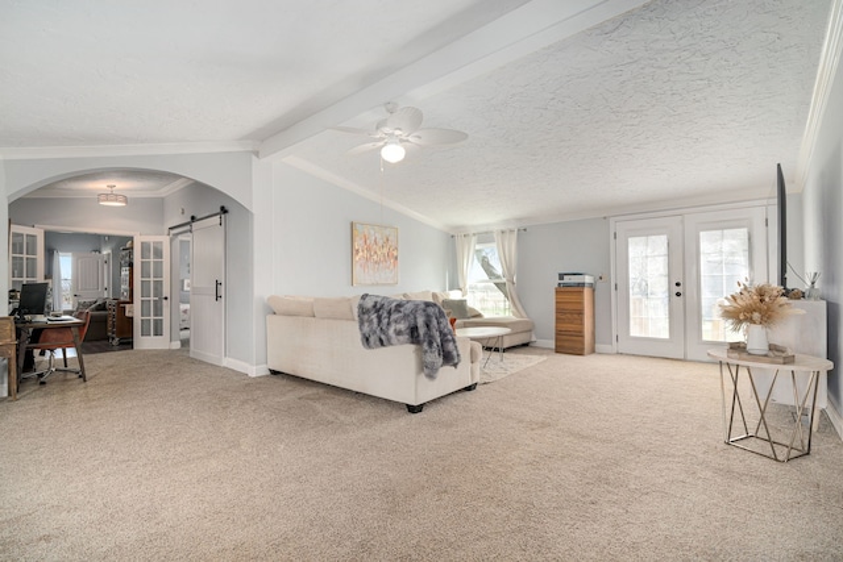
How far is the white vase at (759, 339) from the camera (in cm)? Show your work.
Endpoints: (757, 324), (757, 355)
Actual span ≈ 18.9 cm
Span in the image = 355 - 324 = 31 px
Focal length ≈ 410 px
Distance from the camera = focal length * actual span / span in the image = 410 * 18.9 / 31 = 250.0 cm
